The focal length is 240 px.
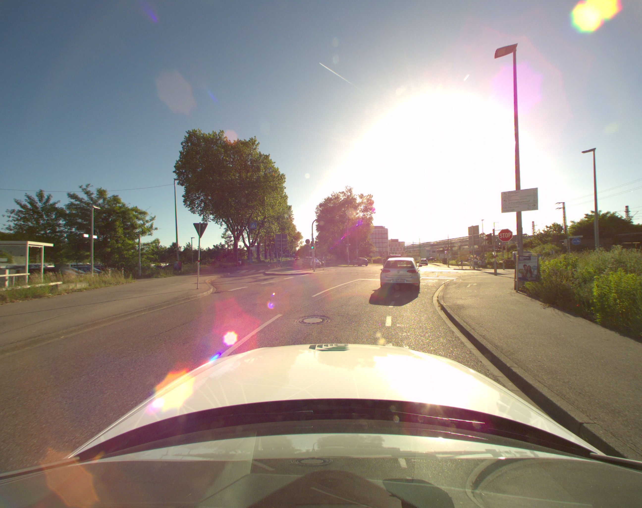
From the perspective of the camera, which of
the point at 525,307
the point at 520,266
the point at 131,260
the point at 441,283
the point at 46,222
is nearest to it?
the point at 525,307

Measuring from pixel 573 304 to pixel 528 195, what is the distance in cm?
455

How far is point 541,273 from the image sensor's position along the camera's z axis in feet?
25.1

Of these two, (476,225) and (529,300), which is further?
(476,225)

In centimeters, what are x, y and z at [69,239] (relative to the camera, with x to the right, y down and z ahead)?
(-1706, -82, 1601)

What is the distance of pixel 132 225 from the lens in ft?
61.9

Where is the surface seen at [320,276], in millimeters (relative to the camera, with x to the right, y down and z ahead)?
(-347, 1778, 18065)

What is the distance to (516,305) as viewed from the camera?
614 cm

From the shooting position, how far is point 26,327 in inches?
207

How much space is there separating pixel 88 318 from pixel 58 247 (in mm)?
17314

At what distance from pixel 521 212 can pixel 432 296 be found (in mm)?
4215

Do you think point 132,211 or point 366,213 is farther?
point 366,213

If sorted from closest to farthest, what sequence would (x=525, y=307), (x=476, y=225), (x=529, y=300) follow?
(x=525, y=307) < (x=529, y=300) < (x=476, y=225)

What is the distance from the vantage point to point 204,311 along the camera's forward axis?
6893mm

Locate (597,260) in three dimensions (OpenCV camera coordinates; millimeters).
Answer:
(9572, 258, 8455)

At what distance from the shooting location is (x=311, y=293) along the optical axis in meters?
9.61

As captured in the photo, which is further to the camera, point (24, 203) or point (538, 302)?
point (24, 203)

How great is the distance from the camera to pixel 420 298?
8.42 meters

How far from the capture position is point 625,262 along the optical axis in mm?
7640

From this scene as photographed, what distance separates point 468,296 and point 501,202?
3541 mm

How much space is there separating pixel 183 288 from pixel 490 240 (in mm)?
19838

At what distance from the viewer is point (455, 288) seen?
10.5 m

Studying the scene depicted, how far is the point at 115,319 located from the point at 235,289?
18.1 feet
